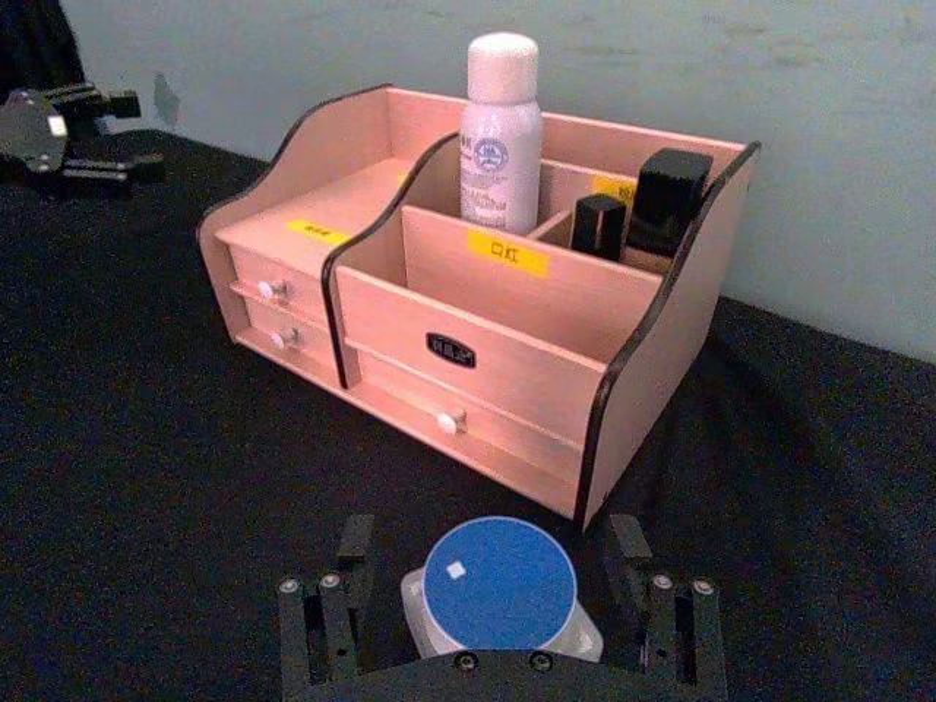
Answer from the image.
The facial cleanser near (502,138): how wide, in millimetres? 43 mm.
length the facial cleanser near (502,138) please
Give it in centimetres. 9.6 cm.
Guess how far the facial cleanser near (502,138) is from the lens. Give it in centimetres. 29.1 cm.
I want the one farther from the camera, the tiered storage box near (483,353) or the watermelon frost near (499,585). The tiered storage box.
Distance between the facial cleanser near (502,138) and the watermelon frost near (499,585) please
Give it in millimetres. 211 mm.
